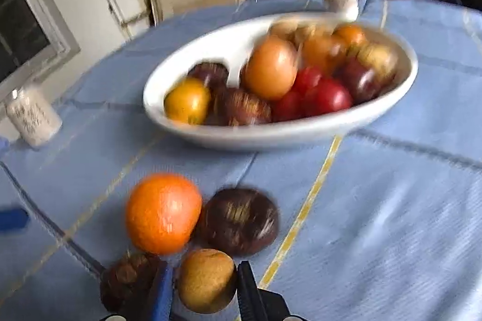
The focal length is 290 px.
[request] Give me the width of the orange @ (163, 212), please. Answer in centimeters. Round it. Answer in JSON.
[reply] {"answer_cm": 4}
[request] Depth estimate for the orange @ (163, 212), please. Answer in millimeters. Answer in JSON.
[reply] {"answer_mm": 145}
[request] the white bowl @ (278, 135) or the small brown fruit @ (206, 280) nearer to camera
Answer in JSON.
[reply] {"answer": "small brown fruit"}
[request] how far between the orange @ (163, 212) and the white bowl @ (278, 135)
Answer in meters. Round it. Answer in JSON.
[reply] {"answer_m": 0.08}
